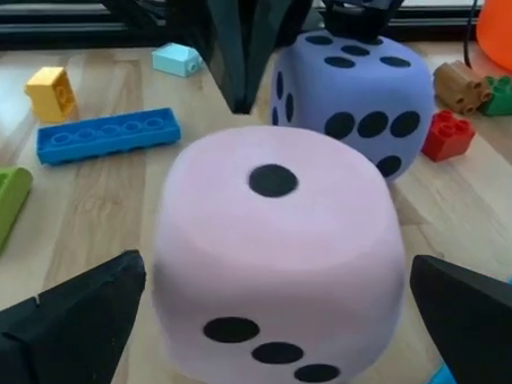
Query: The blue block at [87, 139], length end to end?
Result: About 97 mm.
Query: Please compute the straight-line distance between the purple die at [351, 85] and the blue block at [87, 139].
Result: About 179 mm.
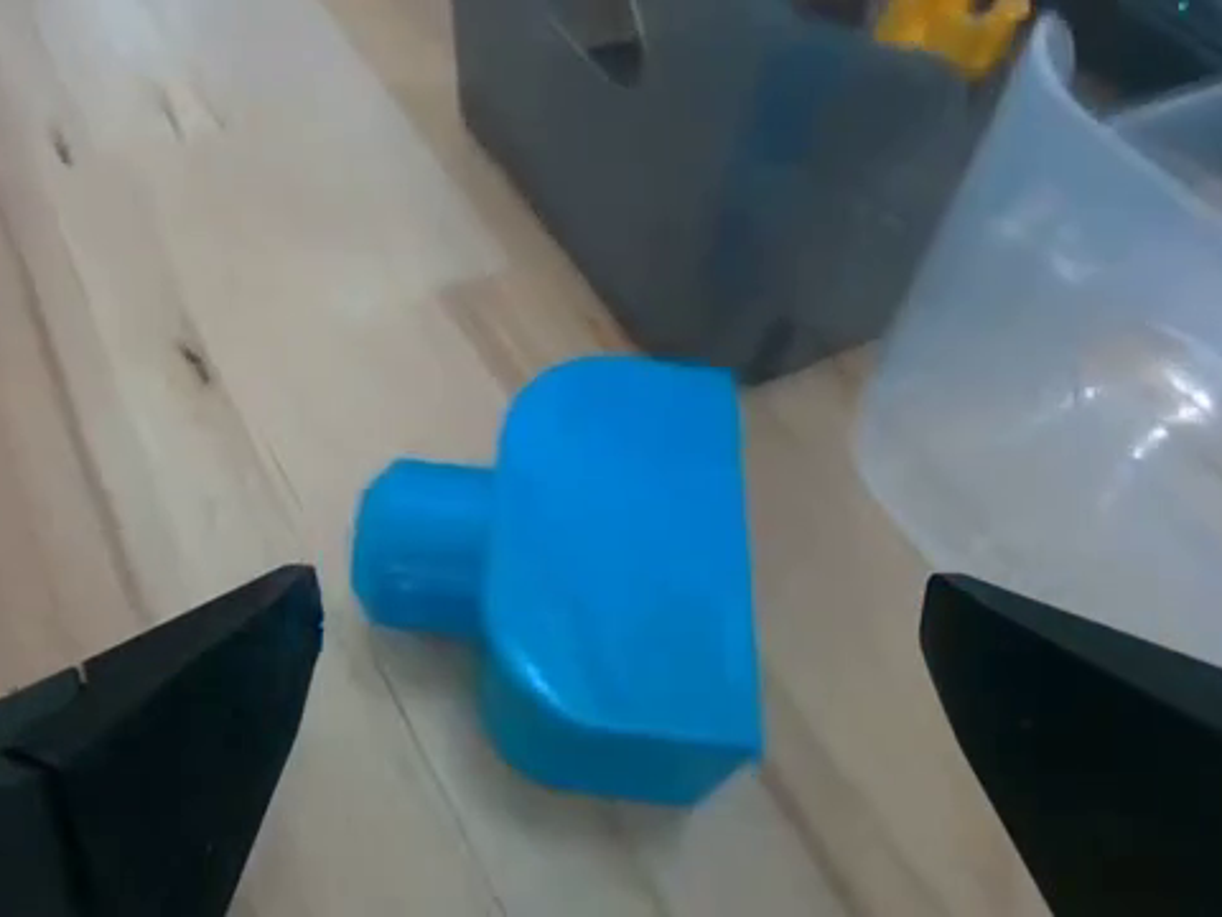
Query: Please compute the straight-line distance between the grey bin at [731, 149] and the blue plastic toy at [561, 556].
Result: About 69 mm.
